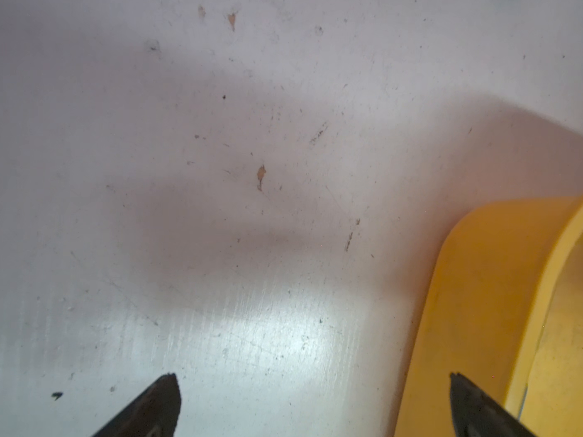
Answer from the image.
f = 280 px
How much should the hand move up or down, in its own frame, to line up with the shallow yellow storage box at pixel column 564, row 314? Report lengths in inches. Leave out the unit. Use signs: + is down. 2.2
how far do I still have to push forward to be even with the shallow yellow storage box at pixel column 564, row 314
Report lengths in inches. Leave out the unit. 3.9
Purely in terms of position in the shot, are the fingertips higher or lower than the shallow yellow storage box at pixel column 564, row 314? lower
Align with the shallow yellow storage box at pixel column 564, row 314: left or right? right
